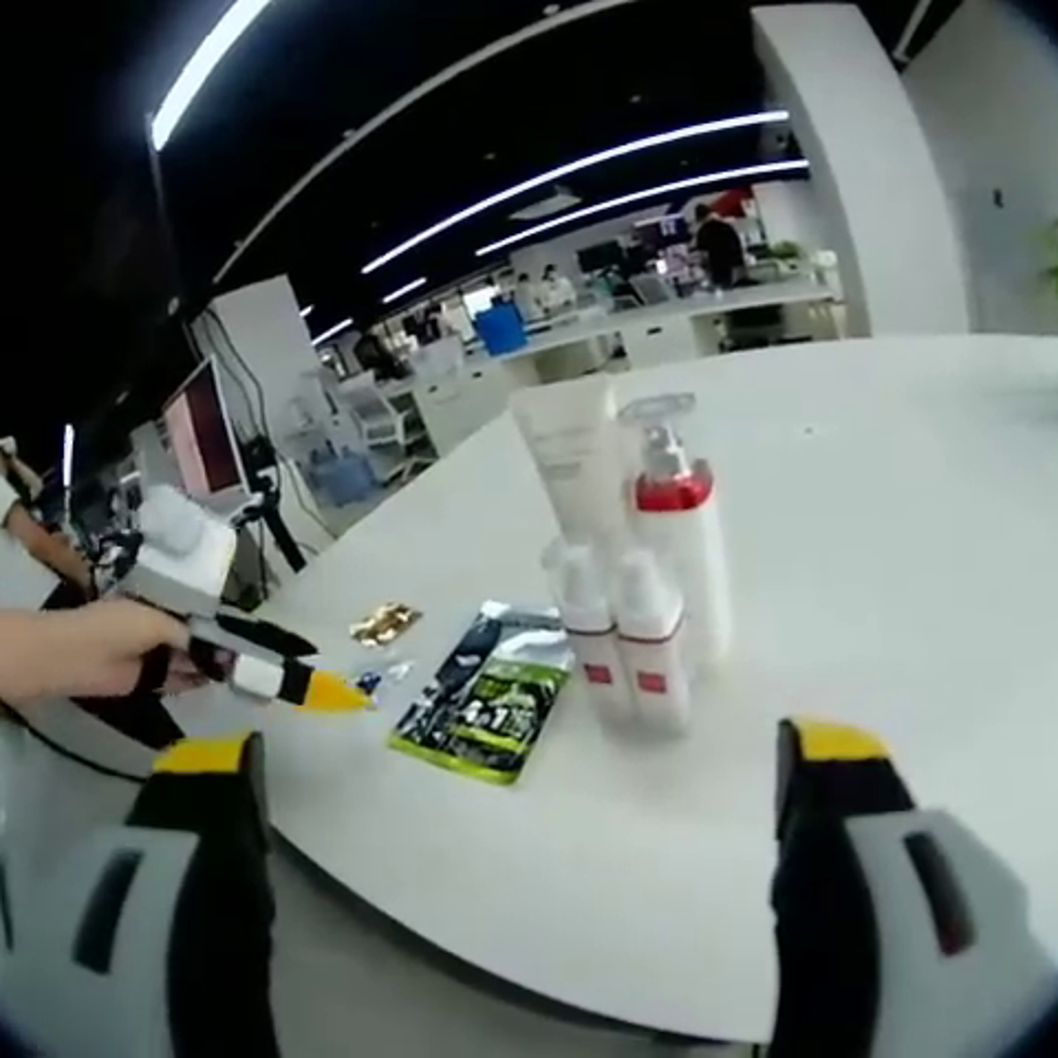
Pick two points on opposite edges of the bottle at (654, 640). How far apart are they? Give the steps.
True size ≈ 2.8 cm
Edges: (619, 643), (679, 639)
Size in pixels = √((679 - 619)² + (643 - 639)²) = 60 px
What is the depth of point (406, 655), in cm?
39.0
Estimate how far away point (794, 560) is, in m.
0.315
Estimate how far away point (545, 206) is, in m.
4.449
